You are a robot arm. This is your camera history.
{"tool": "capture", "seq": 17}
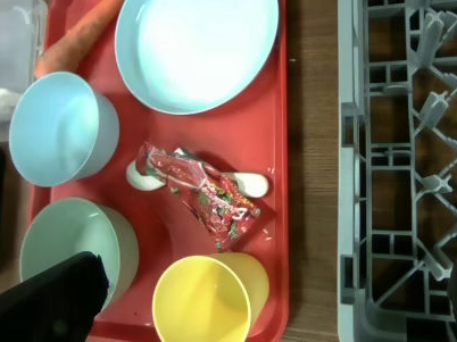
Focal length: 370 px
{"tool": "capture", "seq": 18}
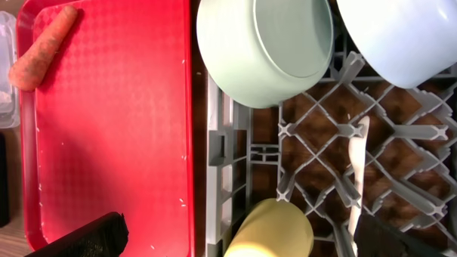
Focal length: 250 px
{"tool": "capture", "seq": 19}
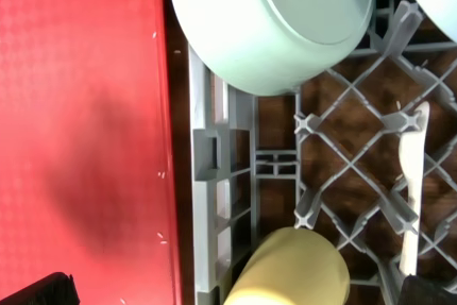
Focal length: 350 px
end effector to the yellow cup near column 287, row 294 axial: 0.068 metres
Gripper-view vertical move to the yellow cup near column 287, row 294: down
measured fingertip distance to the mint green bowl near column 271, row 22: 0.117 metres
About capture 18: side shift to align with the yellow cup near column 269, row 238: 0.024 metres to the right
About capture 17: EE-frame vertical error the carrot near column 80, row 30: 0.009 metres up
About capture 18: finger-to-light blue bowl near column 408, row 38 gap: 0.149 metres
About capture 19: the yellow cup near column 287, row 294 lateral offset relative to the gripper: 0.027 metres to the right
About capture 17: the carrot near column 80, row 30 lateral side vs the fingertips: left
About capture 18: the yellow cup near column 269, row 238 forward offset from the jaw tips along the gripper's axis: 0.073 metres
